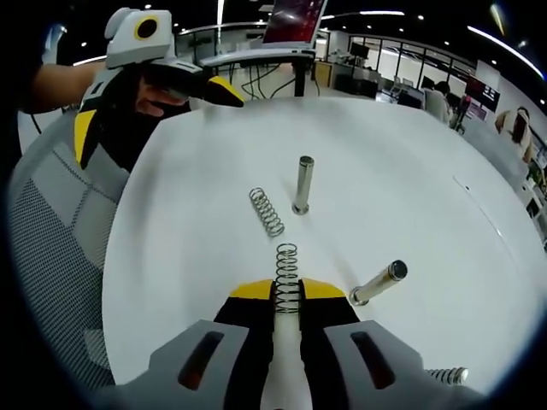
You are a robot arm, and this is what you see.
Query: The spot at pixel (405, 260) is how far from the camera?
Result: 5.4 inches.
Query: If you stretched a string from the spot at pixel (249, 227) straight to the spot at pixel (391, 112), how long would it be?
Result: 25.2 inches.
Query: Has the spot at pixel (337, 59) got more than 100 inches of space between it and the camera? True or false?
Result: True.
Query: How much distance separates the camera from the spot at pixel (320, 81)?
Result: 161.6 inches.
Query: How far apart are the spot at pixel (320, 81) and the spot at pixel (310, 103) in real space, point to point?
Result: 190.1 inches.
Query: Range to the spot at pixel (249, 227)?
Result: 6.4 inches.
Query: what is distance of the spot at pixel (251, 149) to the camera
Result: 10.2 inches.
